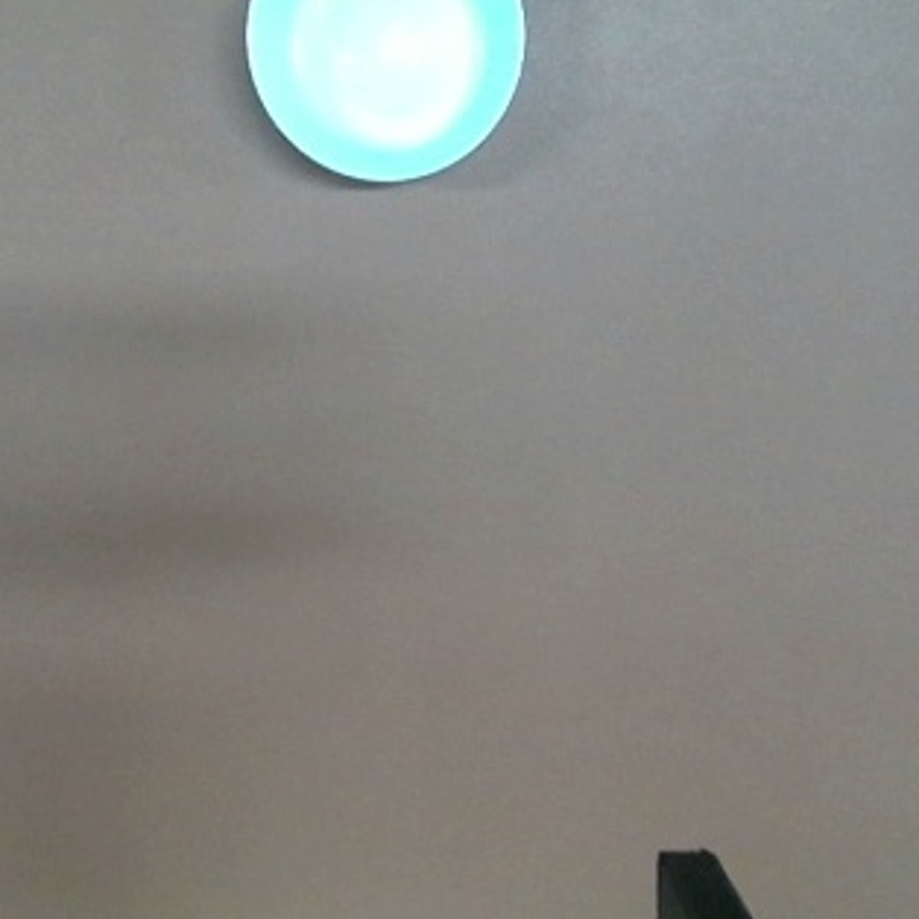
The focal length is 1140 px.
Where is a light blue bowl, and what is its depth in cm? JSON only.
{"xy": [381, 4], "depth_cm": 52.1}
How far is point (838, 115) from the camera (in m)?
0.53
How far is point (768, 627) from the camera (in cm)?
59.9
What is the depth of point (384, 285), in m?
0.56
